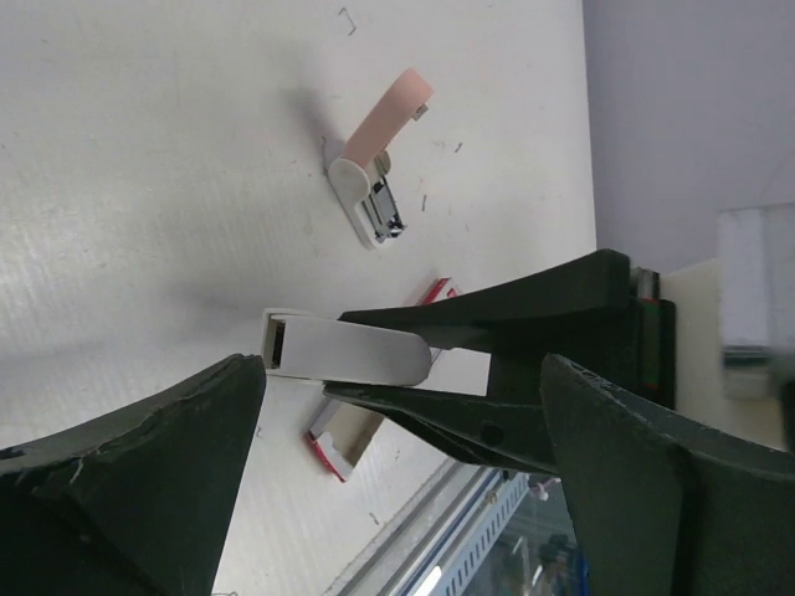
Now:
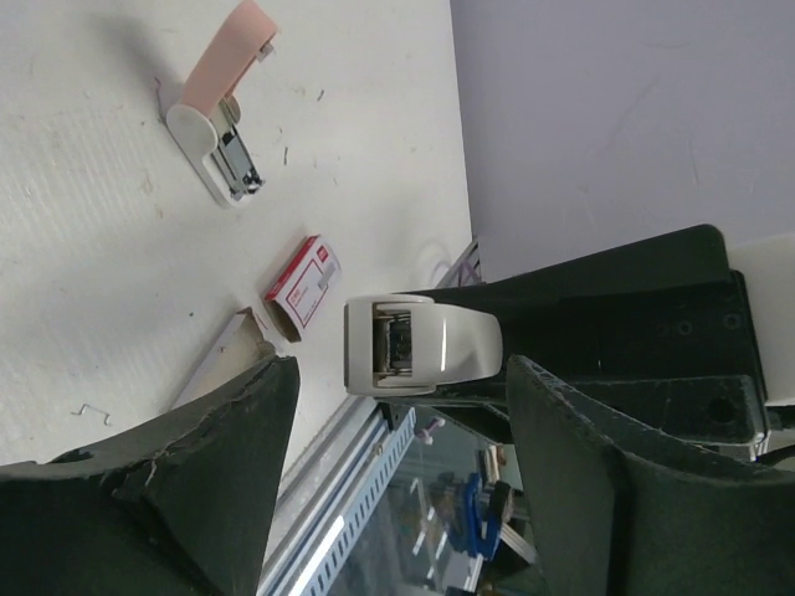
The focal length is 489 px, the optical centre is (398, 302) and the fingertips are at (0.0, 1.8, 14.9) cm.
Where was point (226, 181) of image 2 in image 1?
[373, 226]
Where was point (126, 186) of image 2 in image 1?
[292, 229]
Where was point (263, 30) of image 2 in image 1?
[421, 94]
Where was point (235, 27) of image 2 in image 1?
[397, 93]
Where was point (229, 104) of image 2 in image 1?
[381, 157]
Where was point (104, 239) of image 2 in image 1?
[272, 273]
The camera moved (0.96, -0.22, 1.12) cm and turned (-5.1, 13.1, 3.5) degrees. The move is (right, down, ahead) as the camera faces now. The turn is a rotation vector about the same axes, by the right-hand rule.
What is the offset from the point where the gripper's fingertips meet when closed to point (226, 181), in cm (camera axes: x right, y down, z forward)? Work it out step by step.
Same point in image 1: (373, 226)
Lens distortion: small
Without the rotation = (373, 226) rotated by (5.1, -13.1, -3.5) degrees = (250, 182)
Shift in x = 250 - 226 = 24 px
Pixels from centre = 250 - 398 = -148 px
Depth = (focal length * move right - pixels from centre * move ahead) / shift = (489 * 0.96 - (-148) * 1.12) / 24 = (469.44 - (-165.76)) / 24 = 635.2 / 24 = 26.5 cm
Right of the camera = (x - centre x) * depth / focal length = (226 - 398) * 26.5 / 489 = -9.3 cm
Down from the camera = (y - centre y) * depth / focal length = (181 - 302) * 26.5 / 489 = -6.6 cm
Offset = (right, down, depth) - fingertips = (-9.3, -6.6, 26.5) - (0.0, 1.8, 14.9) = (-9.3, -8.4, 11.6) cm
Is that point where the fingertips would close? no
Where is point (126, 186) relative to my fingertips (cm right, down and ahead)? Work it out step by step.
Same point in image 1: (292, 229)
Lens distortion: small, but there's too little parallax to triangulate reliably
Depth ~ 21.5 cm
Right of the camera ~ -12.1 cm
Down from the camera ~ -5.2 cm
Offset = (right, down, depth) - fingertips = (-12.1, -5.2, 21.5) - (0.0, 1.8, 14.9) = (-12.1, -7.0, 6.6) cm
Is that point where the fingertips would close? no
